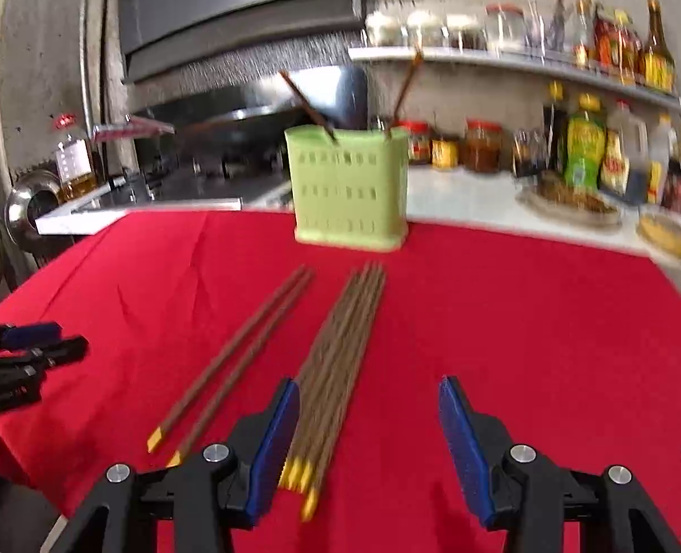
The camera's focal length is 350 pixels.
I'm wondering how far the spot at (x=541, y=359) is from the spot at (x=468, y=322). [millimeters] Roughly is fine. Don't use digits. seventy-two millimetres
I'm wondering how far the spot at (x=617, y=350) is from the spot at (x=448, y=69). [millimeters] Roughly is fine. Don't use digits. seven hundred fifty-seven millimetres
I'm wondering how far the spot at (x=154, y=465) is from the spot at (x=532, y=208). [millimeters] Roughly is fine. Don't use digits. six hundred thirty-six millimetres
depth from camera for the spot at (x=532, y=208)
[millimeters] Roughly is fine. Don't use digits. five hundred thirty-nine millimetres
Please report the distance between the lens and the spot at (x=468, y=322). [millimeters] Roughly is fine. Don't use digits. two hundred eighty-one millimetres
